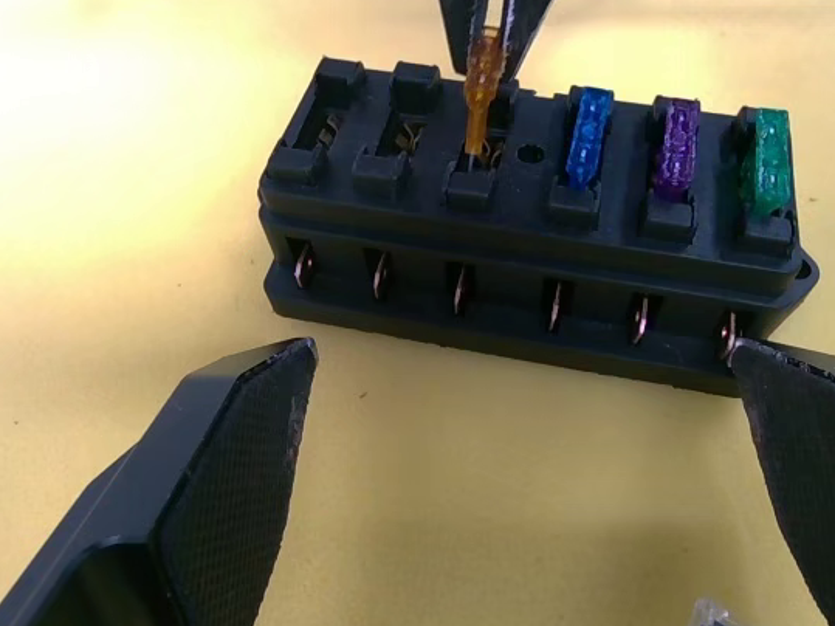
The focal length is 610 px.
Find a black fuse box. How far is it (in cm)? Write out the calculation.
Pixel: (400, 240)
Opposite edges: (267, 168), (815, 266)
Size in the image = √((815 - 267)² + (266 - 168)²) = 557 px
Real size ≈ 10.0 cm
Distance = focal length · real size / size in the image = 610 · 10.0 / 557 = 11.0 cm
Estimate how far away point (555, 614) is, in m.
0.094
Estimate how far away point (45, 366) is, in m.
0.120
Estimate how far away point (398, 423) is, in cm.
11.2
